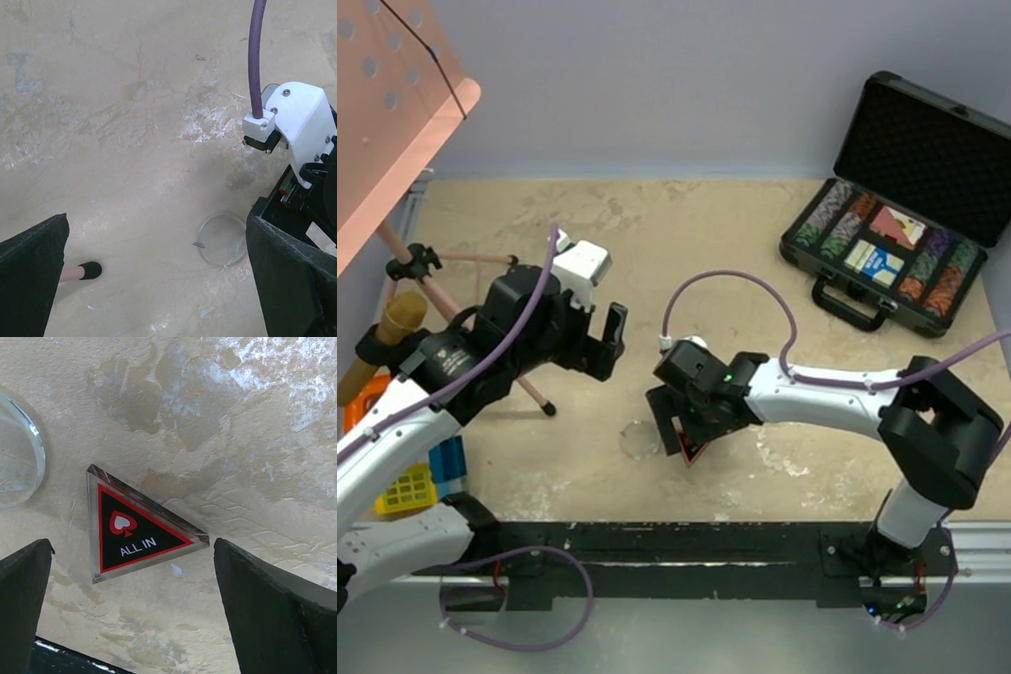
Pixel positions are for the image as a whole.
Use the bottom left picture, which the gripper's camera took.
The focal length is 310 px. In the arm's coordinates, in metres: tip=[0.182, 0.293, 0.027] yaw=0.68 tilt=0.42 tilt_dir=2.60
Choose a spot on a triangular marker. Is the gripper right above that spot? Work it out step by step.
Triangular marker: at (140, 527)
Where the gripper would land: (134, 547)
Gap right in the image ≈ 0.003 m
Gap up in the image ≈ 0.013 m
Image right, in the arm's axes = (cos(yaw), sin(yaw)) = (cos(0.68), sin(0.68)) = (0.778, 0.629)
Image up, in the arm's axes = (-sin(yaw), cos(yaw)) = (-0.629, 0.778)
Move = gap right × image right + gap up × image up = 0.003 × (0.778, 0.629) + 0.013 × (-0.629, 0.778) = (-0.006, 0.012) m
New position = tip + move = (0.182, 0.293) + (-0.006, 0.012) = (0.176, 0.305) m
Length of the move = √((-0.006)² + 0.012²) = 0.013 m
Lined up (within 0.02 m)? 0.013 < 0.02, so yes
